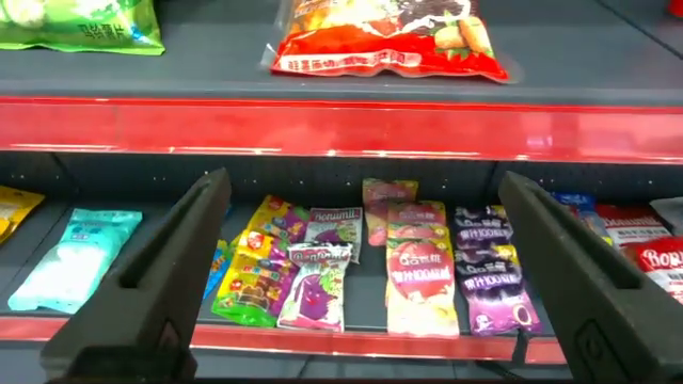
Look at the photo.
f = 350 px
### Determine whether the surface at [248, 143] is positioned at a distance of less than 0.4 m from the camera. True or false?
True.

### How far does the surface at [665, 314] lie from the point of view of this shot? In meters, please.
Estimated at 0.073 m.

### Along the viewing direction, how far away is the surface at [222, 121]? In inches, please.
It's about 10.0 in away.

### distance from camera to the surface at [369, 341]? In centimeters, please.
Approximately 54.5 cm.

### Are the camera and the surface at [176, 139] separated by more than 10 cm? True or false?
True.

